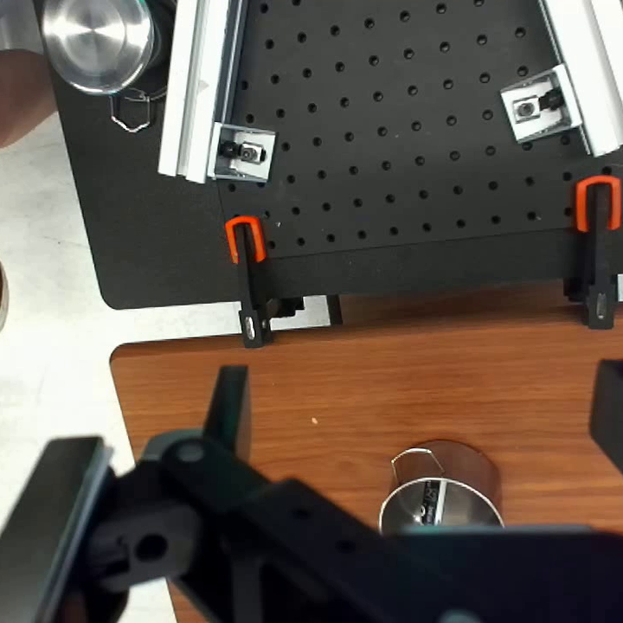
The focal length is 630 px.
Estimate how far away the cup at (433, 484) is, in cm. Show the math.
Actual size ≈ 9.1 cm
Edges: (390, 488), (500, 480)
Size in the image = √((500 - 390)² + (488 - 480)²) = 110 px
Distance = focal length · actual size / size in the image = 630 · 9.1 / 110 = 52.1 cm
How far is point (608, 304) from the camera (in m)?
0.463
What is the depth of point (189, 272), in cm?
57.8
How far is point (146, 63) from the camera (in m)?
0.487
